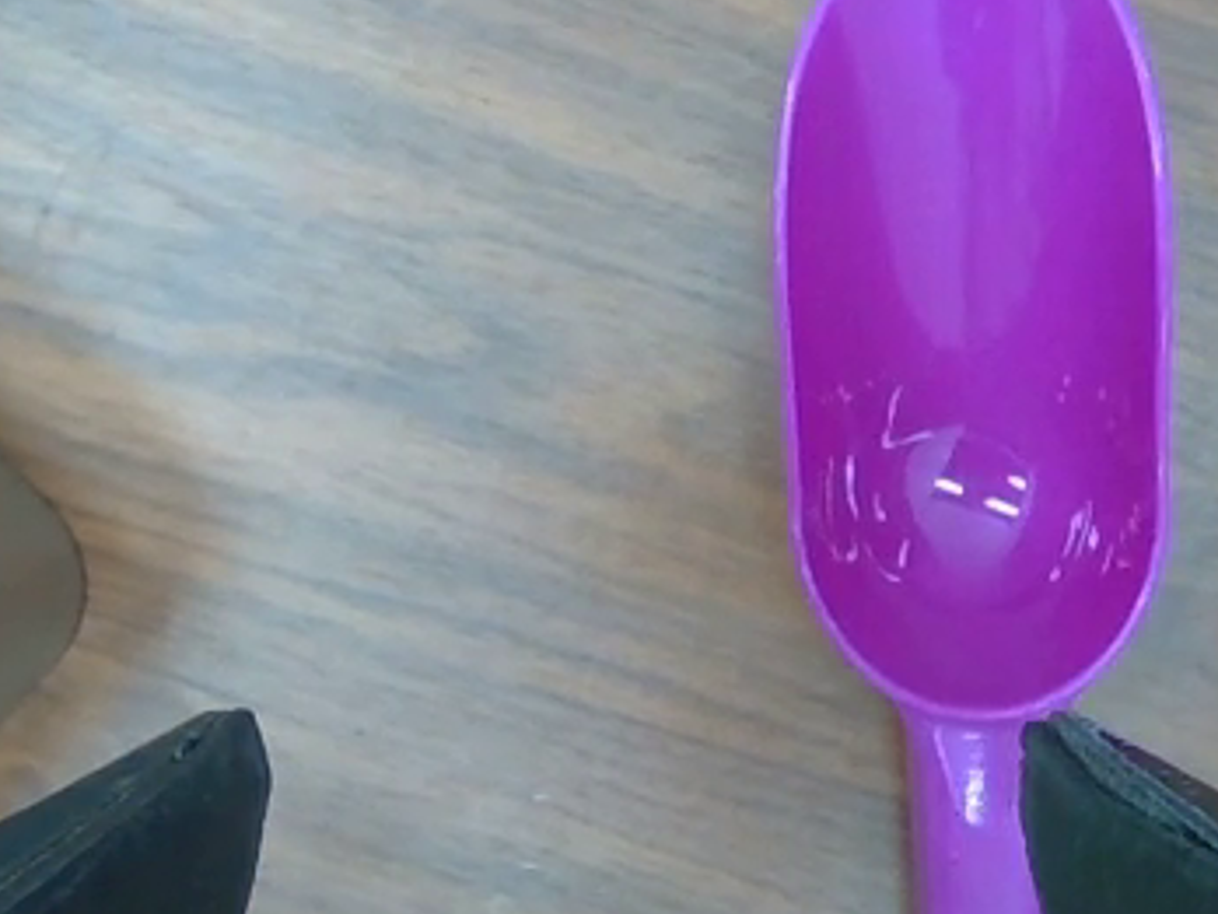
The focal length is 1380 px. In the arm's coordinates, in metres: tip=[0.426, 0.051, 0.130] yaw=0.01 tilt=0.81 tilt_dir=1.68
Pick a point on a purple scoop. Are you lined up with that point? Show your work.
Purple scoop: pixel (974, 306)
Spot straight below the gripper: (700, 627)
Offset right in the picture: about 0.047 m
Offset up in the picture: about 0.057 m
Picture right, in the arm's axes = (cos(yaw), sin(yaw)) = (cos(0.01), sin(0.01)) = (1.000, 0.010)
Picture up, in the arm's axes = (-sin(yaw), cos(yaw)) = (-0.010, 1.000)
Move = offset right * picture right + offset up * picture up = 0.047 * (1.000, 0.010) + 0.057 * (-0.010, 1.000) = (0.046, 0.057) m
Target = tip + move = (0.426, 0.051) + (0.046, 0.057) = (0.472, 0.108) m
Distance to move = sqrt(0.046^2 + 0.057^2) = 0.073 m
Lined up (within 0.02 m)? 0.073 >= 0.02, so no
